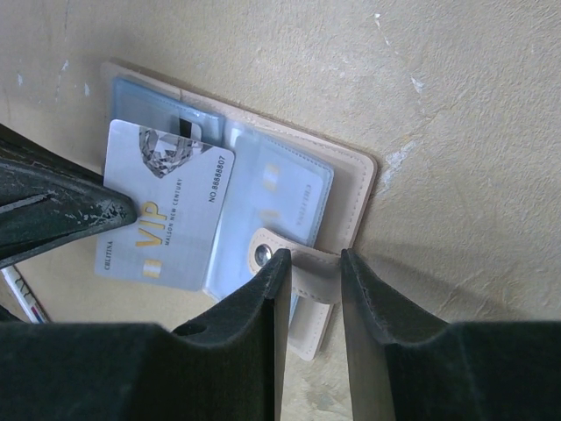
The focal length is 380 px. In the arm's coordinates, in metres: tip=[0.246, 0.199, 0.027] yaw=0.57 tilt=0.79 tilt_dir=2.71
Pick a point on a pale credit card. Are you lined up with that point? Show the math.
Pale credit card: pixel (164, 215)
Going straight down, the gripper lands at: (324, 249)
Offset right in the picture ~ -0.083 m
Offset up in the picture ~ 0.007 m
Picture right, in the arm's axes = (cos(yaw), sin(yaw)) = (cos(0.57), sin(0.57)) = (0.842, 0.540)
Picture up, in the arm's axes = (-sin(yaw), cos(yaw)) = (-0.540, 0.842)
Move = offset right * picture right + offset up * picture up = -0.083 * (0.842, 0.540) + 0.007 * (-0.540, 0.842) = (-0.074, -0.039) m
Target = tip + move = (0.246, 0.199) + (-0.074, -0.039) = (0.172, 0.160) m
Length of the move = sqrt((-0.074)**2 + (-0.039)**2) = 0.084 m
Lined up (within 0.02 m)? 0.084 >= 0.02, so no
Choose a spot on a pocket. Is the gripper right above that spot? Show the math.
Pocket: pixel (177, 123)
Going straight down, the gripper lands at: (324, 249)
Offset right in the picture ~ -0.081 m
Offset up in the picture ~ 0.050 m
Picture right, in the arm's axes = (cos(yaw), sin(yaw)) = (cos(0.57), sin(0.57)) = (0.842, 0.540)
Picture up, in the arm's axes = (-sin(yaw), cos(yaw)) = (-0.540, 0.842)
Move = offset right * picture right + offset up * picture up = -0.081 * (0.842, 0.540) + 0.050 * (-0.540, 0.842) = (-0.095, -0.002) m
Target = tip + move = (0.246, 0.199) + (-0.095, -0.002) = (0.151, 0.197) m
Length of the move = sqrt((-0.095)**2 + (-0.002)**2) = 0.095 m
Lined up (within 0.02 m)? 0.095 >= 0.02, so no
